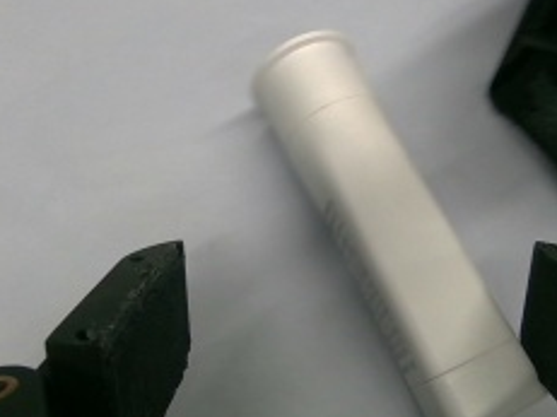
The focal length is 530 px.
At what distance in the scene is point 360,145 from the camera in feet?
0.39

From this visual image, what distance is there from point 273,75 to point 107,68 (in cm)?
5.4

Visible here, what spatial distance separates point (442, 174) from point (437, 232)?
0.03 meters

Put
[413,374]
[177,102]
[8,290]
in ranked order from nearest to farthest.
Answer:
[413,374], [8,290], [177,102]

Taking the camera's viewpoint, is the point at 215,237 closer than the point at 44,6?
Yes

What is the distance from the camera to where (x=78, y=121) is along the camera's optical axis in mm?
147

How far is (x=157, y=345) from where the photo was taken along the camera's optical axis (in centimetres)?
8.2

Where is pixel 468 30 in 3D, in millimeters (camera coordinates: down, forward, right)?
(-52, 153, 56)

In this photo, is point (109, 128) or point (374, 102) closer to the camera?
point (374, 102)

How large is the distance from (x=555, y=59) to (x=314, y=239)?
66 mm

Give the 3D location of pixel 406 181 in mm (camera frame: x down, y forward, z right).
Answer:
(-6, 115, 28)

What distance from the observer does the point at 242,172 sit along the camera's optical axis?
0.14 meters

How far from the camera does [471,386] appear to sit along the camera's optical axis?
0.326ft

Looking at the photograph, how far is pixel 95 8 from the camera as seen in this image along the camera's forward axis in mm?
164

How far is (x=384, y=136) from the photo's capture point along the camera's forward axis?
11.9 centimetres

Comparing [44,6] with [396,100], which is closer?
[396,100]

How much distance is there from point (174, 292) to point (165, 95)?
75 millimetres

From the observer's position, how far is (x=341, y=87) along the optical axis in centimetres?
12.1

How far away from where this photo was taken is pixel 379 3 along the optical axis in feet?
0.52

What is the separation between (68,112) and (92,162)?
0.02 meters

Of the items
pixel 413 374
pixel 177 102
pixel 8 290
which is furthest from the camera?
pixel 177 102

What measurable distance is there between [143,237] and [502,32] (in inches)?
4.59

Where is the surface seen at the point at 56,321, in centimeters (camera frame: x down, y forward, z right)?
(2.7, 12.4, -5.1)
